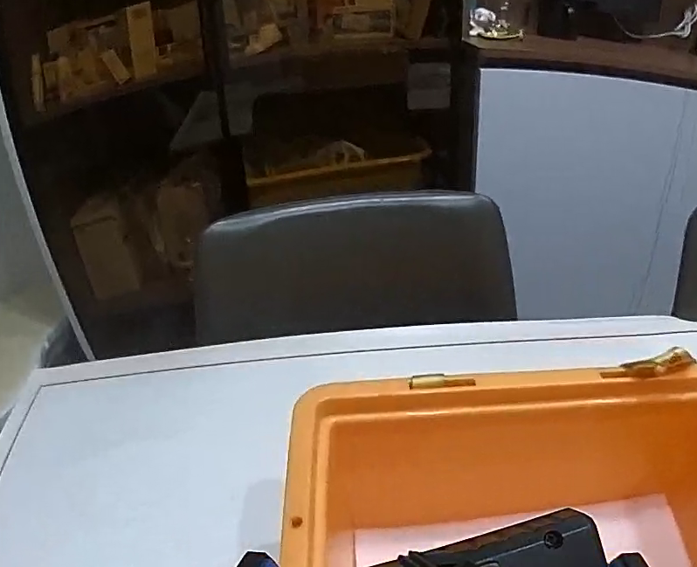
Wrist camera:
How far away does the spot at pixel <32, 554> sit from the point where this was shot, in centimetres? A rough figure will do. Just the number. 39
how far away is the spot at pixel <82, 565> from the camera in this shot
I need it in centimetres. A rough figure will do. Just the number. 38
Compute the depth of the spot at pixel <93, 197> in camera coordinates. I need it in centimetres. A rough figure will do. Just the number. 114
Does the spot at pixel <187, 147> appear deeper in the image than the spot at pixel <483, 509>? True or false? True
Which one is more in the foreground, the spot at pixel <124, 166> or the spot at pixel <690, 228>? spot at pixel <690, 228>
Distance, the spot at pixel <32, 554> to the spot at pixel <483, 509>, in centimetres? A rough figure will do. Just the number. 41
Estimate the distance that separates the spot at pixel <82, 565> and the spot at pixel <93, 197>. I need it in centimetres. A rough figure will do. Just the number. 95
